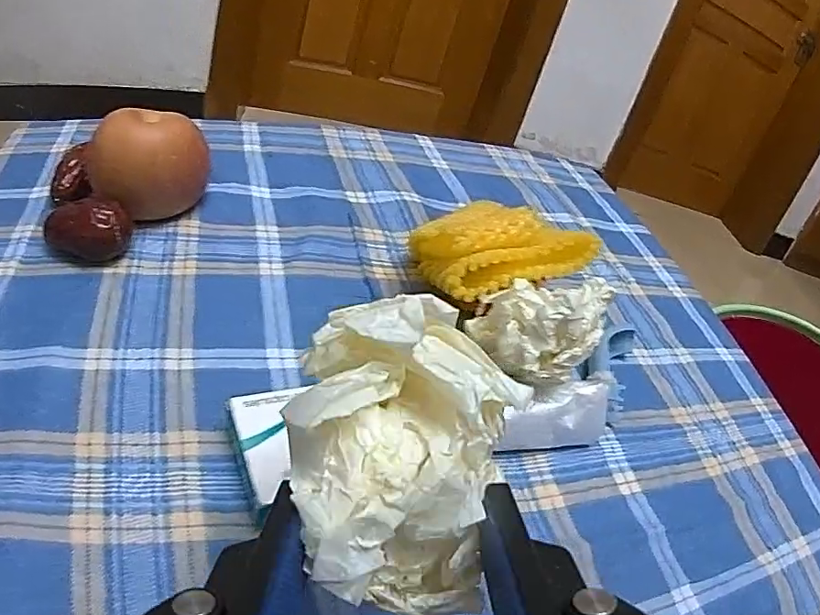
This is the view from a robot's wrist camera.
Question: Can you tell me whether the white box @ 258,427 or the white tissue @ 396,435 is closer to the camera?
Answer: the white tissue

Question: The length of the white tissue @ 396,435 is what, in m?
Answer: about 0.066 m

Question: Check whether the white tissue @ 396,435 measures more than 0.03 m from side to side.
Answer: yes

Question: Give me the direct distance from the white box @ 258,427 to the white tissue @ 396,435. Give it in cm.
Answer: about 10.8 cm

